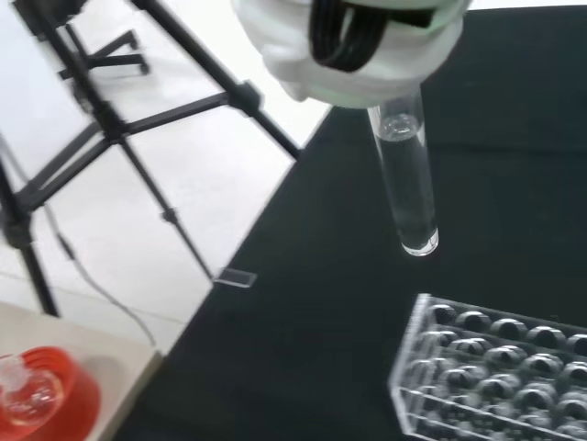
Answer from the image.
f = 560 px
How far from pixel (191, 308) is pixel (539, 43), in millimeters?

About 1106 millimetres apart.

quick check: pixel (191, 308) or pixel (539, 43) closer to cam?

Pixel (539, 43) sits closer.

Give the 3D distance separating pixel (108, 241) and pixel (228, 37). (in millimeters)

Somewhere around 1274 millimetres.

Give me the difference in range between pixel (108, 241) and pixel (334, 174), the first being farther. (in millimeters)

1189 millimetres, approximately.

Which object lies further away from the lens, pixel (129, 132) or pixel (228, 37)?

I'd go with pixel (228, 37).

How far away does pixel (53, 188) sit from the point where this was shot, in millimeters?

809 millimetres, roughly.

